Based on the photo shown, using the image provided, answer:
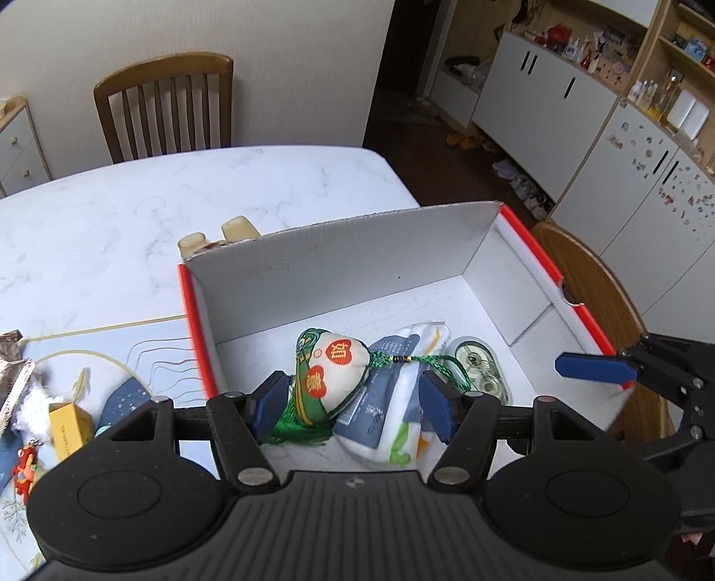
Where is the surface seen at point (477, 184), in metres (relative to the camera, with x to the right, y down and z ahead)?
(0.793, -0.729, 1.953)

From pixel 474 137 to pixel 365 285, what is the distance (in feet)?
7.959

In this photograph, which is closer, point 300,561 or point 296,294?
point 300,561

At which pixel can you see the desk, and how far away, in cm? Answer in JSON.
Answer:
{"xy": [89, 250], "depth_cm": 30.6}

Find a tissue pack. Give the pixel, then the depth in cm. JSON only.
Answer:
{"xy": [393, 402], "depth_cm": 21.7}

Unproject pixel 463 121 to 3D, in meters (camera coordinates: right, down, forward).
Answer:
(0.865, -1.391, 2.267)

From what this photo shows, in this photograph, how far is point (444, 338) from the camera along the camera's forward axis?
23.7 cm

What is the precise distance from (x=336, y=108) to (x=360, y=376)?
1.171 meters

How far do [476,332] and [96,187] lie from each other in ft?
1.793

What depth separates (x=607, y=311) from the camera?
1.301 ft

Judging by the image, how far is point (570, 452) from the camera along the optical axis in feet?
0.198

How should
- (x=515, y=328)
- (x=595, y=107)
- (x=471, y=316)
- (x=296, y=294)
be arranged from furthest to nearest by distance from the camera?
(x=595, y=107), (x=471, y=316), (x=515, y=328), (x=296, y=294)

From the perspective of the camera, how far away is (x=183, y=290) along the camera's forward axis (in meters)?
0.179

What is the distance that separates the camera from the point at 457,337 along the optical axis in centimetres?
32.2

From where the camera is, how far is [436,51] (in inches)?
87.41

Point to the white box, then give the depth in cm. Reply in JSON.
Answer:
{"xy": [339, 263], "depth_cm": 26.4}

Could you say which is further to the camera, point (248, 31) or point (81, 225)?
point (248, 31)

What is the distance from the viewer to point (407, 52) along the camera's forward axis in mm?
2276

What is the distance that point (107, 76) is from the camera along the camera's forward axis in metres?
0.668

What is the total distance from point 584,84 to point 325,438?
204.3cm
